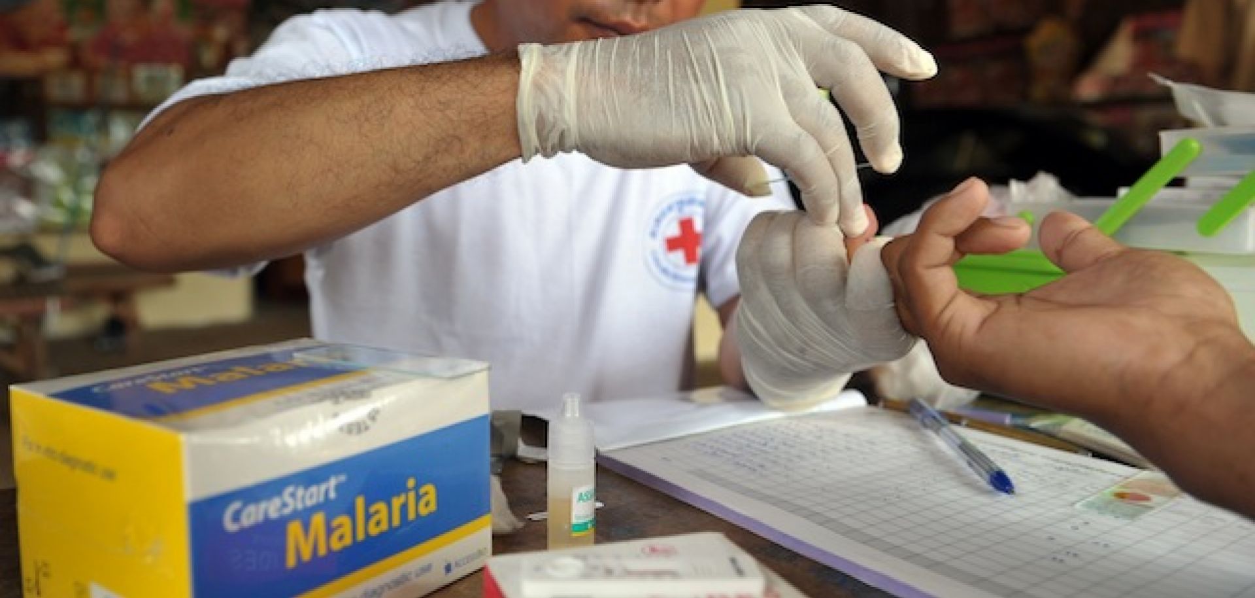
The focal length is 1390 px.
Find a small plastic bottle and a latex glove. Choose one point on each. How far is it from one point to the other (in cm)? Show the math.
Small plastic bottle: pixel (571, 477), depth ≈ 60.7 cm
Latex glove: pixel (728, 101), depth ≈ 68.8 cm
Offset in the image plane ≈ 19.1 cm
Depth offset = 68.8 - 60.7 = 8.1 cm
Total distance = √(offset in the image plane² + depth offset²) = √(19.1² + 8.1²) = 20.7 cm
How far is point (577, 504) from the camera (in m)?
0.607
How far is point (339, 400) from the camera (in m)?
0.527
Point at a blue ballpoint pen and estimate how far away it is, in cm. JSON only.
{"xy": [961, 446], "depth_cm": 73.8}
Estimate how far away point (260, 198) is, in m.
0.741
